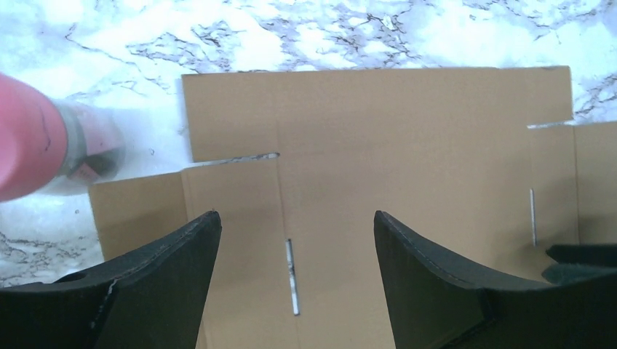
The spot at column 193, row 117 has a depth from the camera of 0.210 m.
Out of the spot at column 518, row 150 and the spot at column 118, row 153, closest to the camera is the spot at column 118, row 153.
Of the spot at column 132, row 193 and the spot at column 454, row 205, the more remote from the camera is the spot at column 454, row 205.
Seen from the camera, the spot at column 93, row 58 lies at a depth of 0.190 m.
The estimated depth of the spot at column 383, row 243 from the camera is 0.131 m.
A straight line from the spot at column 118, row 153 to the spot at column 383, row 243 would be 0.152 m long.
